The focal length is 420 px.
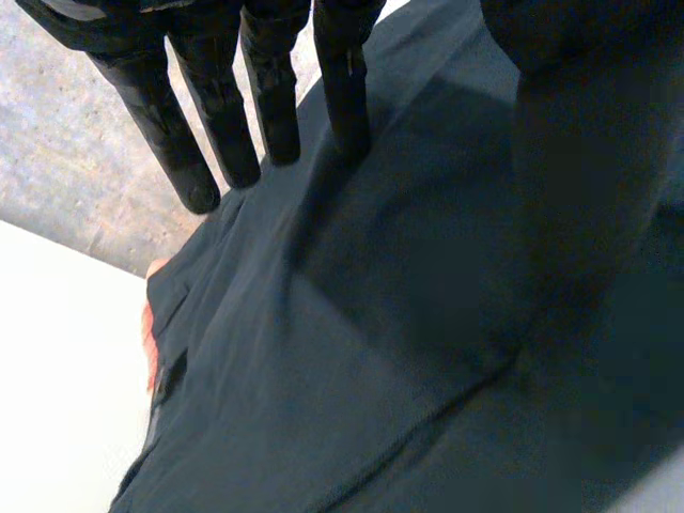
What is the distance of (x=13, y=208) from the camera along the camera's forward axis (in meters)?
0.497

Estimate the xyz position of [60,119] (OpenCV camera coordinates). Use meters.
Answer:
(-0.332, -0.166, 0.488)

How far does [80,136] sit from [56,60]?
83mm

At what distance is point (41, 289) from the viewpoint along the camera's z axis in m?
0.405

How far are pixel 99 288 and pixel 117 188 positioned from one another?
137 mm

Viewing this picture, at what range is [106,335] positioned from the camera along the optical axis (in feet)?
1.405

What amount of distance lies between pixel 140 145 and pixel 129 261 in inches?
6.09

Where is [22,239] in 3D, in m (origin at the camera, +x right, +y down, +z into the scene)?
(-0.365, -0.023, 0.474)

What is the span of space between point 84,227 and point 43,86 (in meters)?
0.167

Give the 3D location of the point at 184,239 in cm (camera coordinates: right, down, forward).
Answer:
(-22.1, -2.8, 58.4)

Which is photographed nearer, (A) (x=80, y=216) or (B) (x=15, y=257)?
(B) (x=15, y=257)

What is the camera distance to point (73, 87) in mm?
483

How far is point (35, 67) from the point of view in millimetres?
465

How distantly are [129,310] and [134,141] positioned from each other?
0.702ft

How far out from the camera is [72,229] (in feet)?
1.729

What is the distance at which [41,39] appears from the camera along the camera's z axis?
1.508ft

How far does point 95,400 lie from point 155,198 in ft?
0.899

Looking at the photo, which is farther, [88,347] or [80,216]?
[80,216]

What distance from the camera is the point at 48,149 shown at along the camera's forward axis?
0.492 metres

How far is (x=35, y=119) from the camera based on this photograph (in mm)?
479
